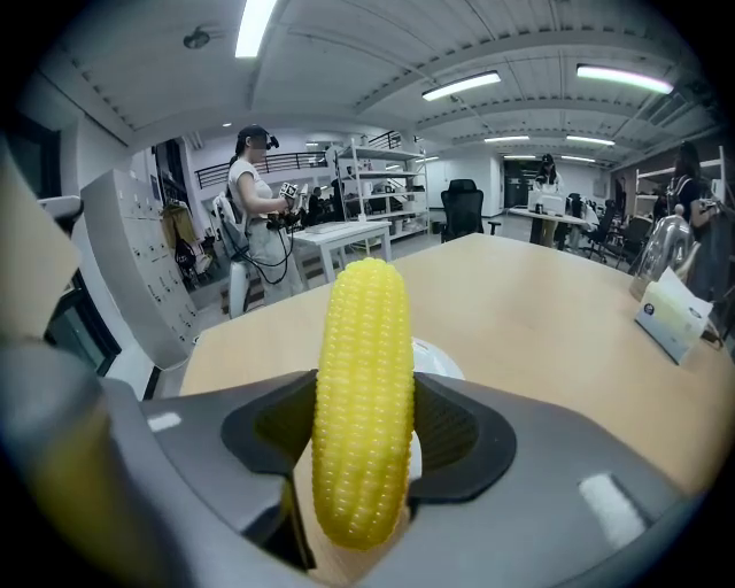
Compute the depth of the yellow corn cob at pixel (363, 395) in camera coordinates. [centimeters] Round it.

7 cm

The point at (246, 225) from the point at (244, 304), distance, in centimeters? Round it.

52 cm

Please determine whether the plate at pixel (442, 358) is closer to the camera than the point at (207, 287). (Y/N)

Y

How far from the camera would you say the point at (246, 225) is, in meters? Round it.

0.89 m

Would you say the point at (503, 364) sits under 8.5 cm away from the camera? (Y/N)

N

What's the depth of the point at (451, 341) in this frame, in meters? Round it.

0.21 m

